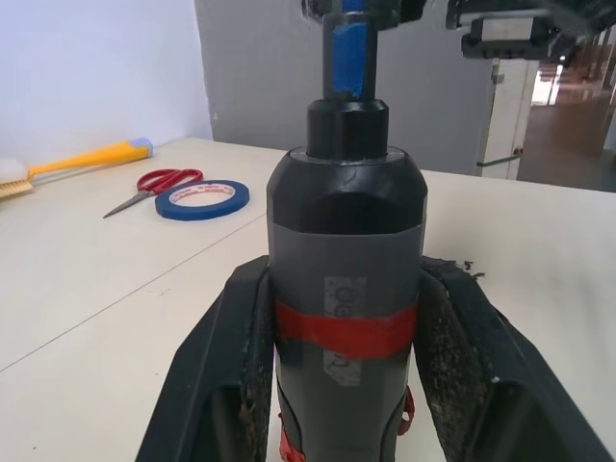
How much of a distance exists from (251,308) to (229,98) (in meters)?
0.767

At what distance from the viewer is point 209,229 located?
0.386m

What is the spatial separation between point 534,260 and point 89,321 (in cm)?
33.8

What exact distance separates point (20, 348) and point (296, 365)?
0.783ft

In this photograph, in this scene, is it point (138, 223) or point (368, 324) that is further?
point (138, 223)

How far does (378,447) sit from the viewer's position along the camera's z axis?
0.287 ft

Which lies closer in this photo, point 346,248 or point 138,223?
point 346,248

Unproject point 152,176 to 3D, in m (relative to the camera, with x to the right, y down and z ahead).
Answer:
(-0.217, -0.080, 0.529)

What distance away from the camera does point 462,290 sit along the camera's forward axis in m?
0.072

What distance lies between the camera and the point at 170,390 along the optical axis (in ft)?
0.200

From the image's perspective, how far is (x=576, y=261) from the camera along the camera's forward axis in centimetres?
30.3

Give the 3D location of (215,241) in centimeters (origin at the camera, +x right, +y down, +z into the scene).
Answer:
(-8.8, 0.7, 36.3)

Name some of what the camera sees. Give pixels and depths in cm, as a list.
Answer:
- screwdriver (344,279): 7.1 cm

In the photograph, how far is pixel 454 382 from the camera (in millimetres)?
67

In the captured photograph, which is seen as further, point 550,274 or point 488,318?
point 550,274

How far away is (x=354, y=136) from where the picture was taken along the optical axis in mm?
71

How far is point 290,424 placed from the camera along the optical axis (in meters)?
0.092

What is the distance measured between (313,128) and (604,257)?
0.340 metres
